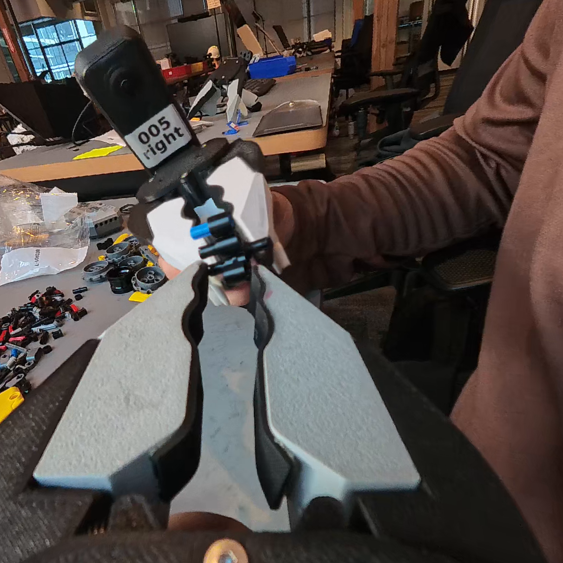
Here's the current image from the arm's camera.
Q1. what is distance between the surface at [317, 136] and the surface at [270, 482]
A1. approx 24.8 in

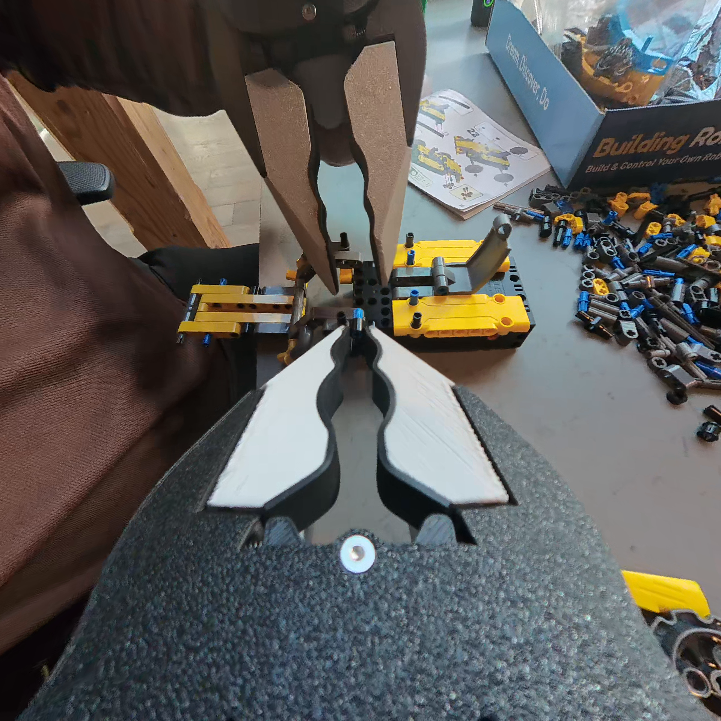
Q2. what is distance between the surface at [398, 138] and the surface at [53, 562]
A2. approx 11.2 in

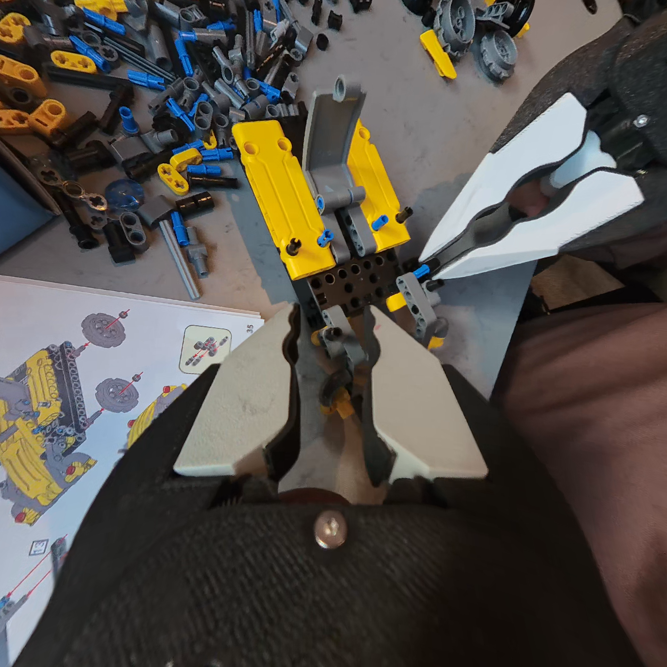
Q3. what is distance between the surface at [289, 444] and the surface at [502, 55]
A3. approx 14.1 in

